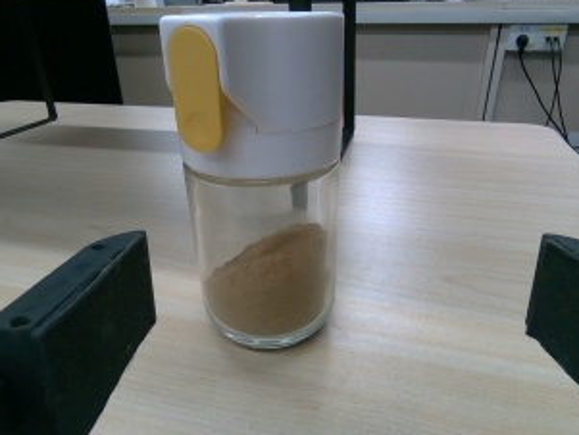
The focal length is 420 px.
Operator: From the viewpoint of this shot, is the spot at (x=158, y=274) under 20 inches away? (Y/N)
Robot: Y
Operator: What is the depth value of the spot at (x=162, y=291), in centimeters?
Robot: 22.8 centimeters
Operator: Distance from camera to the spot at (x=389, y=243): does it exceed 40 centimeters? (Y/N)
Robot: N
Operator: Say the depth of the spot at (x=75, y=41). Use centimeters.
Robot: 138.9 centimeters
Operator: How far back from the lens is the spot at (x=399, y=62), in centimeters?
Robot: 143.3 centimeters
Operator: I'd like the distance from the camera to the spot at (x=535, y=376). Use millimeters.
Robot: 171 millimeters
